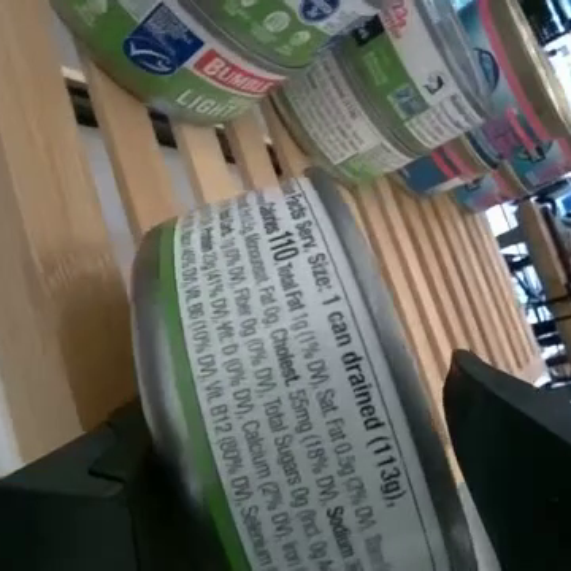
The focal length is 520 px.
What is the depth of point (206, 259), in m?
0.078
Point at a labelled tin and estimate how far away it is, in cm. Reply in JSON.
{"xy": [530, 111], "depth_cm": 24.2}
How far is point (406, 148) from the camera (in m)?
0.205
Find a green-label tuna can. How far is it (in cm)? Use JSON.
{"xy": [295, 421], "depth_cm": 6.7}
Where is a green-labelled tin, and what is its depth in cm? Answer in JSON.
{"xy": [284, 29], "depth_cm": 12.5}
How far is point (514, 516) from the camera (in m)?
0.078
